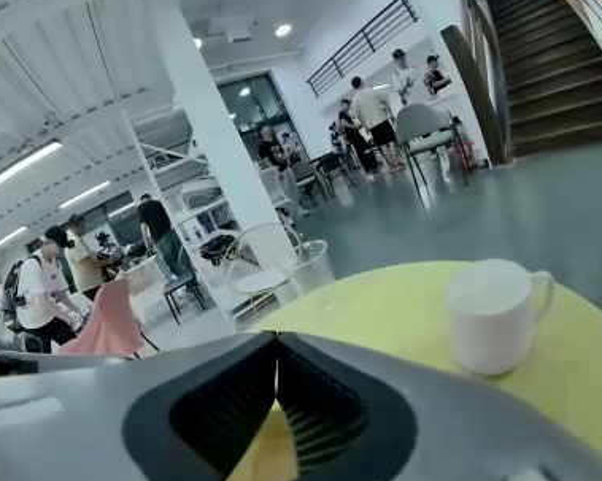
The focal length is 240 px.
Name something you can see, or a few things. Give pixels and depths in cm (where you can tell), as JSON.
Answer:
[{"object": "container", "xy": [258, 480]}, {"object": "mug", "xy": [496, 313], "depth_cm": 17.5}]

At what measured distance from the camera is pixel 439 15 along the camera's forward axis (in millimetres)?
1460

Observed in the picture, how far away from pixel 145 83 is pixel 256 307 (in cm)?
303.5

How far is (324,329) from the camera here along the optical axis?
40.8 cm

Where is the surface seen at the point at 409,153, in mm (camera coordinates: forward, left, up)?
(2018, -995, 776)

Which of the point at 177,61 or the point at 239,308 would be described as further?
the point at 239,308

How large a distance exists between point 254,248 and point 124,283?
1116 millimetres

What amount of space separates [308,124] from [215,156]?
223.67 inches

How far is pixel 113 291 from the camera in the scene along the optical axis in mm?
1494

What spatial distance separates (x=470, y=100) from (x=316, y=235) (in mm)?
1952

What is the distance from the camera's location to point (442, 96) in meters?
1.959

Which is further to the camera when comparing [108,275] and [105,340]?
[108,275]

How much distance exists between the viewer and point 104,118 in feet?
7.520

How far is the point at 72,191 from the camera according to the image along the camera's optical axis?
3.332 m

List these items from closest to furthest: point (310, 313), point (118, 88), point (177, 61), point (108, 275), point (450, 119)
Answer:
point (310, 313) → point (177, 61) → point (450, 119) → point (118, 88) → point (108, 275)

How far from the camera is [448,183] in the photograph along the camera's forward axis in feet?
6.766

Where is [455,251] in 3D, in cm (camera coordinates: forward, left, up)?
(123.6, -85.7, -7.4)

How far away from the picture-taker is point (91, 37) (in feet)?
3.871
